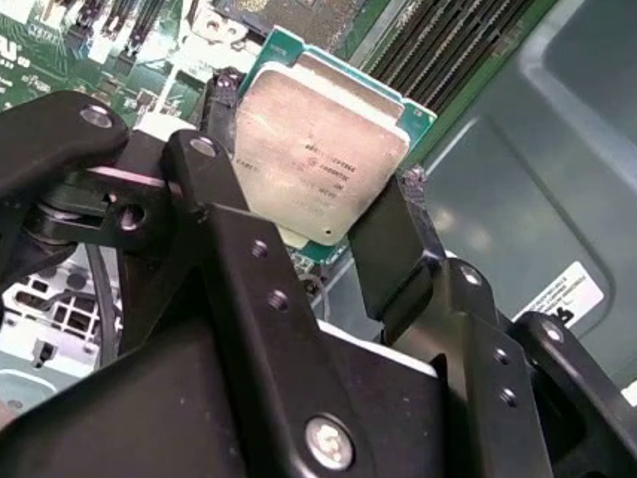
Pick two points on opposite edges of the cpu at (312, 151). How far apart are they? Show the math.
Real size ≈ 4.3 cm
Opposite edges: (236, 108), (381, 190)
Size in pixels = √((381 − 236)² + (190 − 108)²) = 167 px
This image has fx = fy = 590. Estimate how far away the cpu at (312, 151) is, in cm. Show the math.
Depth = focal length × real size ÷ size in pixels = 590 × 4.3 ÷ 167 = 15.2 cm
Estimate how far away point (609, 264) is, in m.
0.165
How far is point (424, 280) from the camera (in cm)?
12.6
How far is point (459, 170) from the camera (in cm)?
24.9
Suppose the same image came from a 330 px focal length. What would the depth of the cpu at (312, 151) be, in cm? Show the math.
Depth = focal length × real size ÷ size in pixels = 330 × 4.3 ÷ 167 = 8.5 cm
